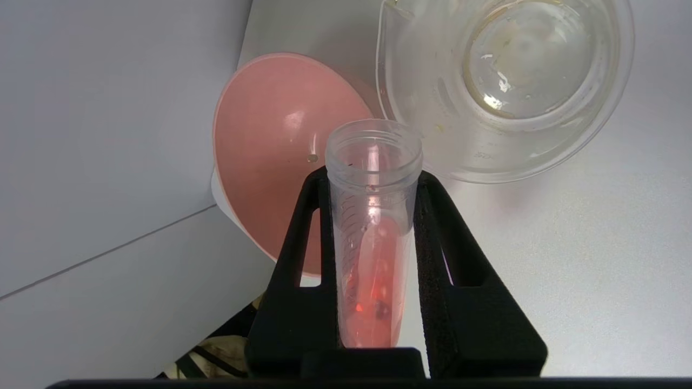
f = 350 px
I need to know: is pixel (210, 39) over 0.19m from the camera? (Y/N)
Y

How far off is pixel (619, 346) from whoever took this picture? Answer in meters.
0.228m

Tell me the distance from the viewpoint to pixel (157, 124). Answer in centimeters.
29.2cm

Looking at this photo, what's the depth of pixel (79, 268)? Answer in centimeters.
31.6cm

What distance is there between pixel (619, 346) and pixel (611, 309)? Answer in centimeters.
2.7cm

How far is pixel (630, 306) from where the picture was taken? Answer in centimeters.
21.6cm

